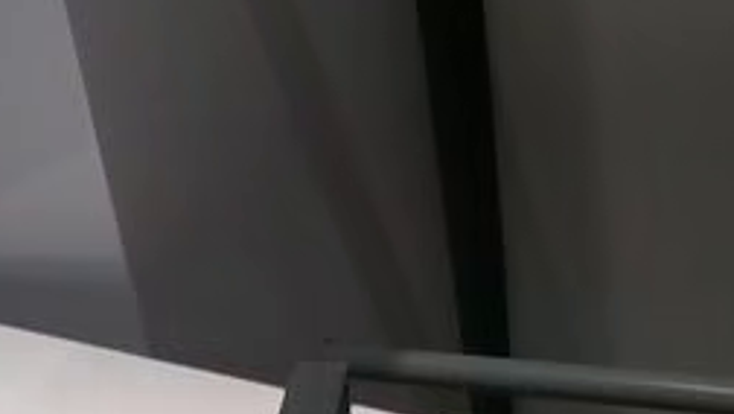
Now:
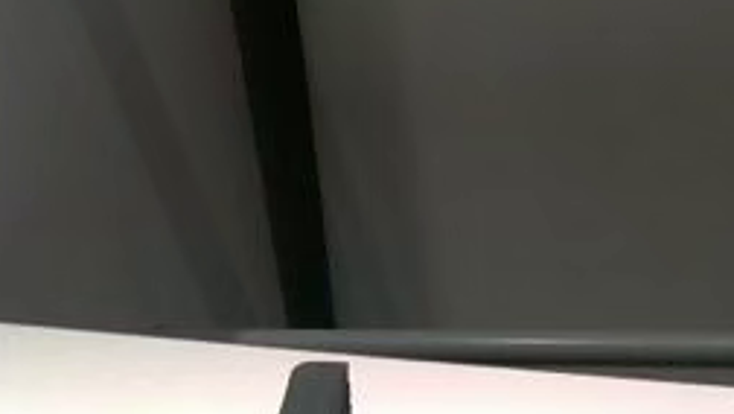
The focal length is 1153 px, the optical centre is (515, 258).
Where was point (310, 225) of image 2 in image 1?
[483, 238]
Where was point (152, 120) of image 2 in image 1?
[326, 132]
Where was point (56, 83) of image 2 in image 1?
[228, 97]
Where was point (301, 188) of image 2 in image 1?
[476, 199]
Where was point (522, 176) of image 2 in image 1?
[707, 204]
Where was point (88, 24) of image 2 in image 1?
[264, 36]
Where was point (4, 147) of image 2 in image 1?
[171, 164]
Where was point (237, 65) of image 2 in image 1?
[417, 73]
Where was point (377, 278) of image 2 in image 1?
[548, 298]
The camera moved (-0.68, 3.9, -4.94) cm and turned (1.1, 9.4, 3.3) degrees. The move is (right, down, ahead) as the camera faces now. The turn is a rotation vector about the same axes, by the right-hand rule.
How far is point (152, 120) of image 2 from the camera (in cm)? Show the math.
In image 1: (326, 132)
Lens distortion: small
Corrected for the turn = (326, 132) rotated by (-1.1, -9.4, -3.3) degrees = (118, 167)
Parallax in y = 167 - 120 = 47 px
Pixels from centre = 167 - 258 = -91 px
Depth = (focal length * move down - pixels from centre * move ahead) / parallax = (1153 * 3.9 - (-91) * (-4.94)) / 47 = (4496.7 - 449.54) / 47 = 4047.16 / 47 = 86.1 cm
